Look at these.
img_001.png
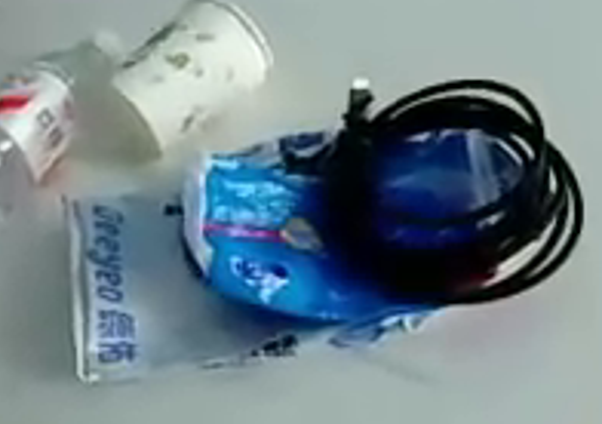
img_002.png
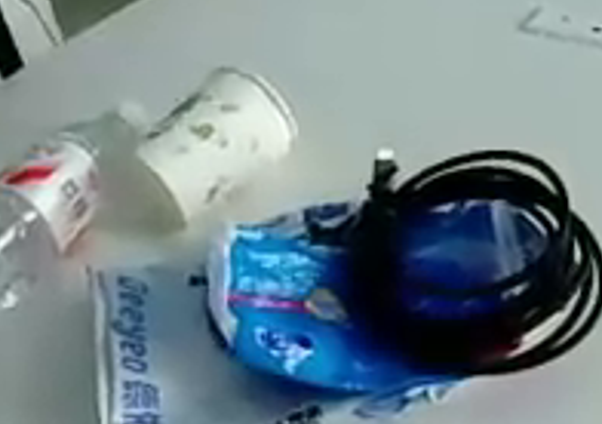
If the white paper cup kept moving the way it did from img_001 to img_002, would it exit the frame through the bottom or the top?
the bottom
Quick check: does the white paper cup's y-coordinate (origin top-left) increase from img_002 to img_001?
no
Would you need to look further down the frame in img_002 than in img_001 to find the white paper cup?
yes
